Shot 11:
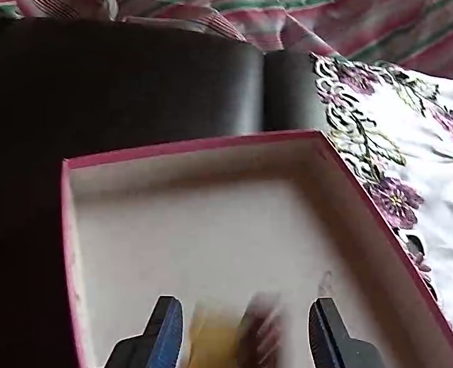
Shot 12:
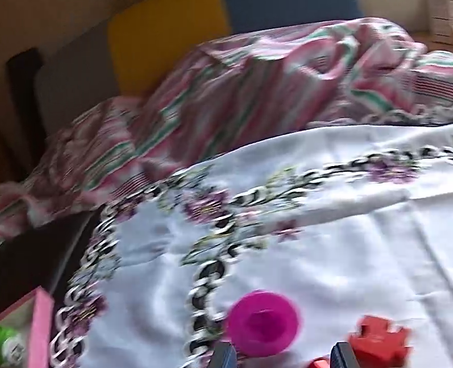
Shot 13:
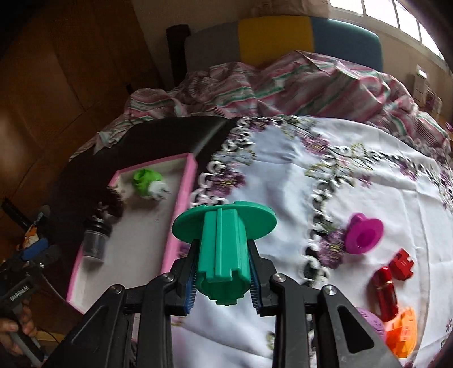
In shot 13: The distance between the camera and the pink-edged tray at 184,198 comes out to 10.0 in.
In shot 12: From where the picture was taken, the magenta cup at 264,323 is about 8.6 in away.
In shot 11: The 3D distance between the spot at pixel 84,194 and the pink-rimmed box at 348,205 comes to 7.1 in.
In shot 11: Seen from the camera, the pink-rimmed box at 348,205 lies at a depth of 10.3 in.
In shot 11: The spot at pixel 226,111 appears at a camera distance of 13.9 in.
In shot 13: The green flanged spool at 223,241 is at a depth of 3.6 in.
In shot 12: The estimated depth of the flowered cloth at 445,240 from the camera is 9.7 in.
